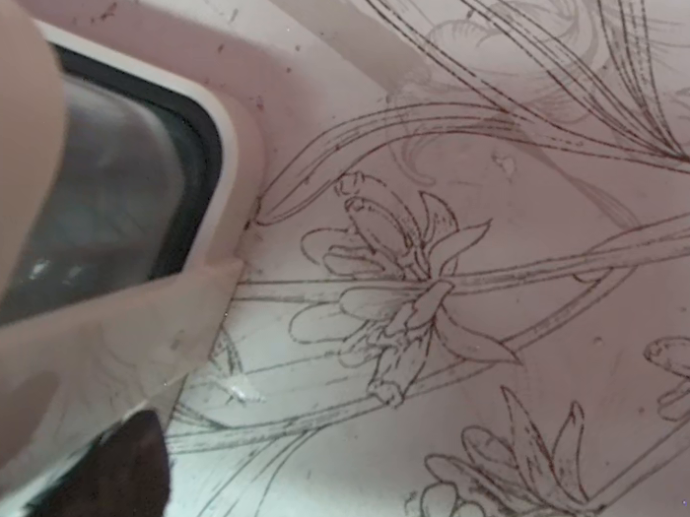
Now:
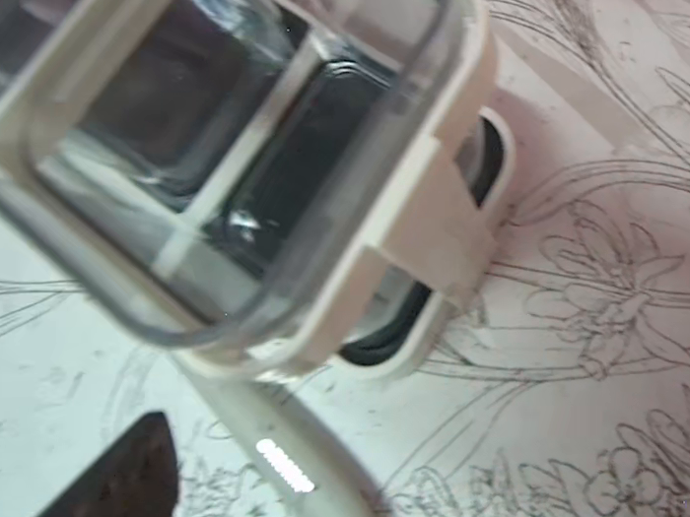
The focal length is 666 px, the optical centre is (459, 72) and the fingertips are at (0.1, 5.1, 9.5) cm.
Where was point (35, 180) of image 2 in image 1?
out of view
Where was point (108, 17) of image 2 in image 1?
out of view
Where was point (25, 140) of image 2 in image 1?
out of view
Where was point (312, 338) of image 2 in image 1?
out of view
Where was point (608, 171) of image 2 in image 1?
[383, 126]
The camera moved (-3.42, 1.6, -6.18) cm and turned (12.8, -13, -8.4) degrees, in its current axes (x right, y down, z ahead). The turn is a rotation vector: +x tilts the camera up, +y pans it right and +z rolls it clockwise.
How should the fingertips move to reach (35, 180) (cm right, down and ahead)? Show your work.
Match in image 1: out of view, so can't triangulate
Depth ≈ 12.1 cm
Right of the camera ≈ -7.7 cm
Down from the camera ≈ 1.8 cm
Offset = (right, down, depth) − fingertips = (-7.7, 1.8, 12.1) − (0.1, 5.1, 9.5) = (-7.8, -3.3, 2.6) cm
Between the fingers? no
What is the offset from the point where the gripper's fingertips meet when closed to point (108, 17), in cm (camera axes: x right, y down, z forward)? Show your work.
Match in image 1: out of view, so can't triangulate
Depth ≈ 13.0 cm
Right of the camera = (x − centre x) × depth ÷ focal length = (108 − 459) × 13.0 ÷ 666 = -6.9 cm
Down from the camera = (y − centre y) × depth ÷ focal length = (17 − 72) × 13.0 ÷ 666 = -1.1 cm
Offset = (right, down, depth) − fingertips = (-6.9, -1.1, 13.0) − (0.1, 5.1, 9.5) = (-7.0, -6.2, 3.5) cm
Between the fingers? no
